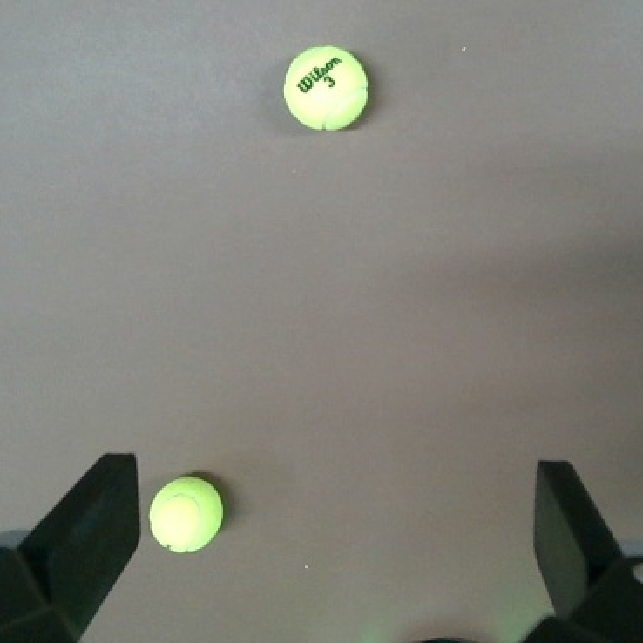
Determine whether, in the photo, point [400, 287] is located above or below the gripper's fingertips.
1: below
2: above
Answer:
2
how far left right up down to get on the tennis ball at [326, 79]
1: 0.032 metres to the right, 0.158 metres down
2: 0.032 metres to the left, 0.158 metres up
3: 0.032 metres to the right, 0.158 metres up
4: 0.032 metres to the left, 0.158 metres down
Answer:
2
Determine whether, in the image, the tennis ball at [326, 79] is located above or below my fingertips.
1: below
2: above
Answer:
2
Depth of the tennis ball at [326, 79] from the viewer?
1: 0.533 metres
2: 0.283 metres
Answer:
1
